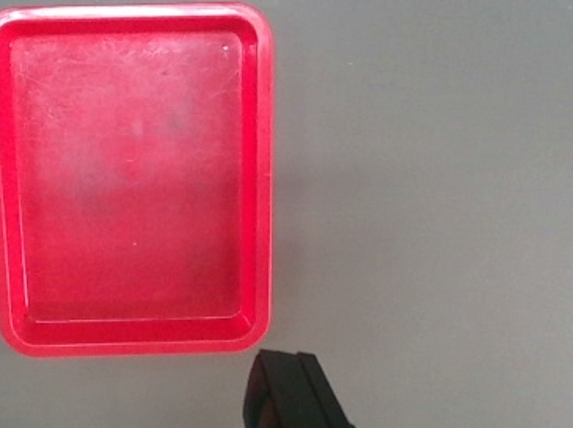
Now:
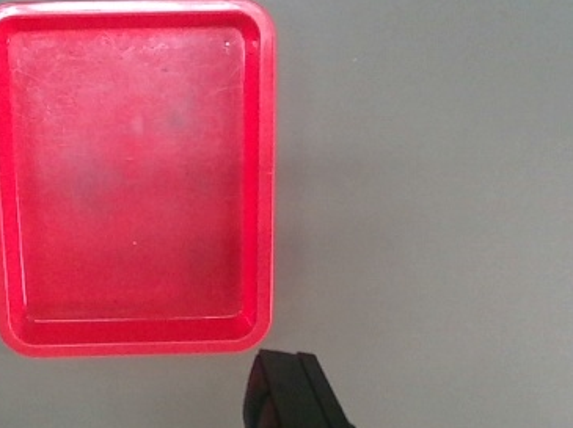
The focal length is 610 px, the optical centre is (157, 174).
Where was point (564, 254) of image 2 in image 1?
[558, 255]
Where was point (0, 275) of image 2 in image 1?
[2, 275]
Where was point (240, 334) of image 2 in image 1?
[239, 334]
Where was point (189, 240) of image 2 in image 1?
[188, 241]
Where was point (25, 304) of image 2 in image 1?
[27, 305]
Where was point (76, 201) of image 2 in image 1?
[77, 203]
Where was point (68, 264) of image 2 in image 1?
[69, 265]
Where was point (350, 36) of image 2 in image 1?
[346, 40]
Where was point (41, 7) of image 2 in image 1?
[43, 11]
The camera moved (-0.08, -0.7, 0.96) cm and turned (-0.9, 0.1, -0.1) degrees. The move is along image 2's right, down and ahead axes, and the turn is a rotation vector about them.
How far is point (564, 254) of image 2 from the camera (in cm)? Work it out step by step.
Same point in image 1: (558, 255)
Lens distortion: small
Corrected for the turn = (558, 255) rotated by (0.9, -0.1, 0.1) degrees = (556, 246)
Shift in x = 556 − 564 = -8 px, too small to triangulate
Depth by eye ≈ 60.0 cm
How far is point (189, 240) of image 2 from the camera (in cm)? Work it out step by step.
Same point in image 1: (188, 241)
Lens distortion: small
Corrected for the turn = (188, 241) rotated by (0.9, -0.1, 0.1) degrees = (187, 231)
Shift in y = 231 − 240 = -9 px, too small to triangulate
Depth by eye ≈ 59.2 cm
